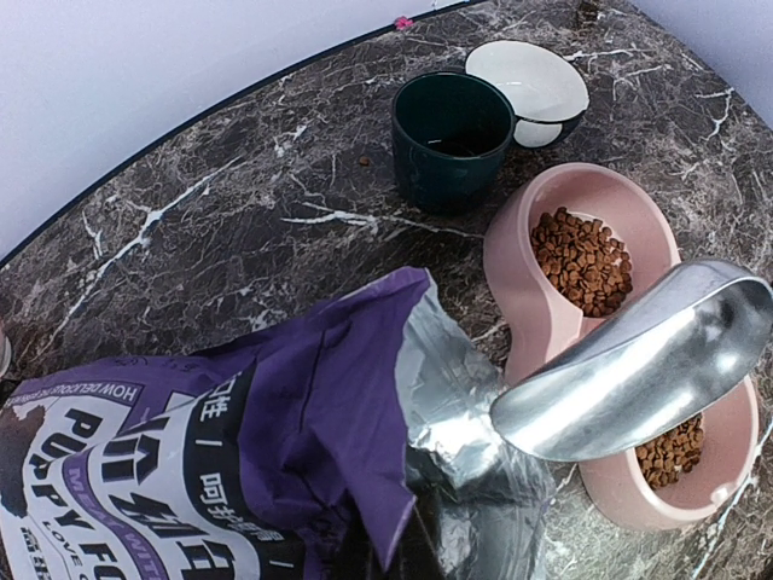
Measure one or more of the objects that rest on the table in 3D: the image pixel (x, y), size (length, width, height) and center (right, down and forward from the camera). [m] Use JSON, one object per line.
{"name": "dark green cup", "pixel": [453, 132], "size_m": [0.088, 0.087, 0.085], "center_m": [0.050, -0.110, 0.309]}

